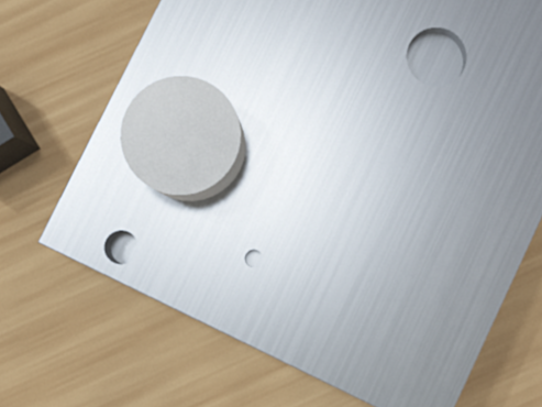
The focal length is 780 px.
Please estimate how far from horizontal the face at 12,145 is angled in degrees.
90 degrees
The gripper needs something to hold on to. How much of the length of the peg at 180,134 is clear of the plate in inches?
1 in
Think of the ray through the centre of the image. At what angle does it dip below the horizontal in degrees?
85 degrees
